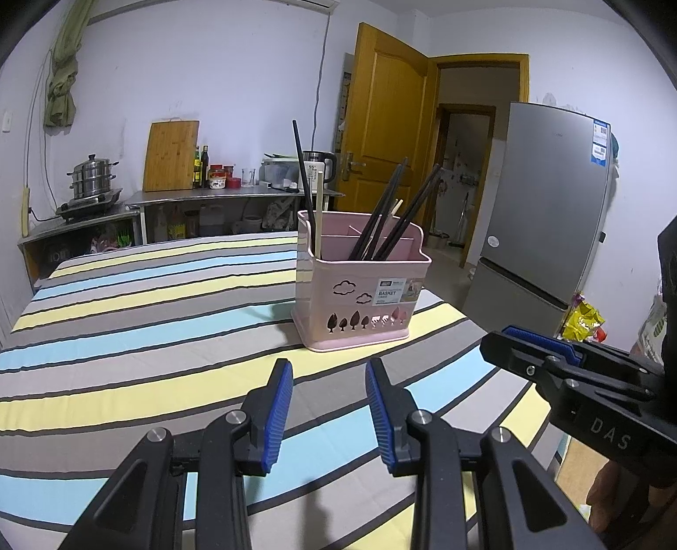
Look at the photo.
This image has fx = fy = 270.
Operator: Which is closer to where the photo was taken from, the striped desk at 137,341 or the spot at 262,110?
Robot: The striped desk at 137,341 is the nearer one.
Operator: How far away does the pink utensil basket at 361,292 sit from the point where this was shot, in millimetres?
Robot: Estimated at 291 mm.
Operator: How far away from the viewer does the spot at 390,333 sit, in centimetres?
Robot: Looks like 33.9 cm.
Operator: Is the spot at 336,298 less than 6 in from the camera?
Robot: no
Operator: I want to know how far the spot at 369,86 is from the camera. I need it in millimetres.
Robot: The spot at 369,86 sits about 1424 mm away.
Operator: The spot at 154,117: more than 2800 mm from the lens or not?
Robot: no
